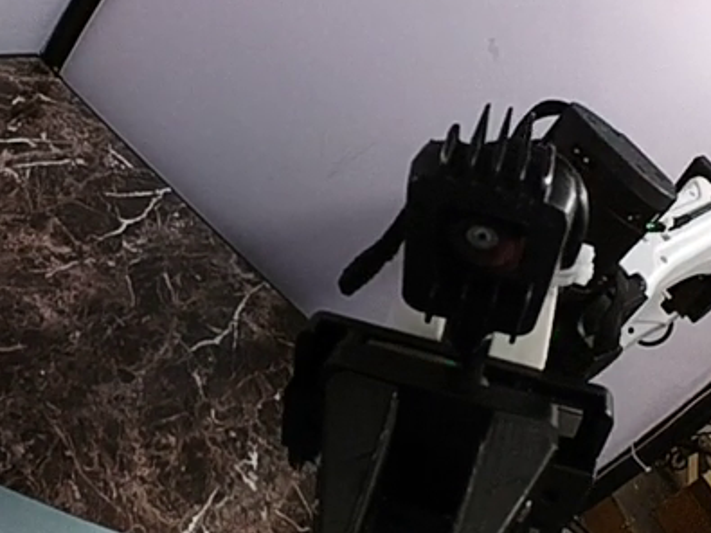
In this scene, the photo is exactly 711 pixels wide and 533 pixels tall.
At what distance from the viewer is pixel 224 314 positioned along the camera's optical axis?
65.7 cm

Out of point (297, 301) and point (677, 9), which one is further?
point (297, 301)

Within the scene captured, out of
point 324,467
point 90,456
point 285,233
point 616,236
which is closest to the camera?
point 324,467

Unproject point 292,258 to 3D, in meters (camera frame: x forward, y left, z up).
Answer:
(0.836, 0.085, 0.011)

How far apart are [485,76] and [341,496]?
2.100ft

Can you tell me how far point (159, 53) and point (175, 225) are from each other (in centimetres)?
27.8

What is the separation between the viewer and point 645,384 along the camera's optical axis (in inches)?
29.09

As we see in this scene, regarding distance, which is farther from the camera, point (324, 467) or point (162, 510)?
point (162, 510)

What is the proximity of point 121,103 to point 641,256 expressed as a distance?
763 mm

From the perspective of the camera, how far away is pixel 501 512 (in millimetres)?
143

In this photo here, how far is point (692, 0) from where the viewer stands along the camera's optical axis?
600 mm

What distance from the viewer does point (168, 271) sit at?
2.120 feet

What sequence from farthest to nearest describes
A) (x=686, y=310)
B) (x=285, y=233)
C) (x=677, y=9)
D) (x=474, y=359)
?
(x=285, y=233), (x=677, y=9), (x=686, y=310), (x=474, y=359)

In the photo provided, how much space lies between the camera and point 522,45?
677 mm

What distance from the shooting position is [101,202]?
0.65m

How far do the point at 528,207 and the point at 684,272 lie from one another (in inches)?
11.96

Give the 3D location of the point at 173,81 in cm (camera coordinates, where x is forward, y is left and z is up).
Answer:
(81.7, 25.4, 26.0)

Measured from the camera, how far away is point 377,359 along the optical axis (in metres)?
0.18

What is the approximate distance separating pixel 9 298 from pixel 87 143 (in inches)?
12.04

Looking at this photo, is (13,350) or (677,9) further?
(677,9)

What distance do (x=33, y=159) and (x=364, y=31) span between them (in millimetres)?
418

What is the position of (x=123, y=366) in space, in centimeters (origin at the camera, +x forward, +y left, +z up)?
(50.4, 20.1, -8.5)

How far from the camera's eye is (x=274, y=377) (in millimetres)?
639
